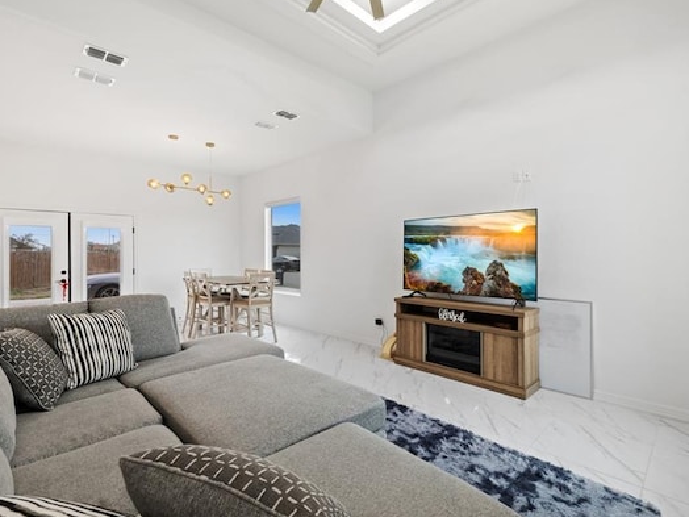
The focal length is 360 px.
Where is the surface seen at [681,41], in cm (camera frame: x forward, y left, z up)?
(247, -236, 152)

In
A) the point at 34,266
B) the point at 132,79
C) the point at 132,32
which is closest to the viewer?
the point at 132,32

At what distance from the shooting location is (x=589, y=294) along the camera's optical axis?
2.88 meters

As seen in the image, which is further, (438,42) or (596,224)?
(438,42)

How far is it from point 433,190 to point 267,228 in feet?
12.0

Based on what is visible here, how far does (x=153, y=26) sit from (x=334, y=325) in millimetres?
3828

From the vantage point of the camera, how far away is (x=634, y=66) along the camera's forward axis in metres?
2.66

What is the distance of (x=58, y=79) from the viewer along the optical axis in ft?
10.8

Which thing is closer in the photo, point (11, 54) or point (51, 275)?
point (11, 54)

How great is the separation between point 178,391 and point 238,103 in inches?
118

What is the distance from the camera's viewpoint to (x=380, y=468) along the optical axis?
1.20 metres

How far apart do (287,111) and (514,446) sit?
3.62 meters

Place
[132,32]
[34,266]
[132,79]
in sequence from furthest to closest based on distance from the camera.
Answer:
[34,266]
[132,79]
[132,32]

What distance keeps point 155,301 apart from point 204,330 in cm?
325

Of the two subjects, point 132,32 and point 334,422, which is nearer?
point 334,422

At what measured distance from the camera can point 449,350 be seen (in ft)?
11.2

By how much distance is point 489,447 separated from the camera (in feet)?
7.02

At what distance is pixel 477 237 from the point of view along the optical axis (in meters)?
3.26

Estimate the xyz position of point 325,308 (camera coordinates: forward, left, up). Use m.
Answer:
(5.31, 0.27, -0.72)

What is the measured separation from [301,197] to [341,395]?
14.2 feet

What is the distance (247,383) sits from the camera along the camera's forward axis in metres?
1.93

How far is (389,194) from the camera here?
438 centimetres

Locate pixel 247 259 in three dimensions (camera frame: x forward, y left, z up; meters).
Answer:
(7.17, 1.88, -0.02)
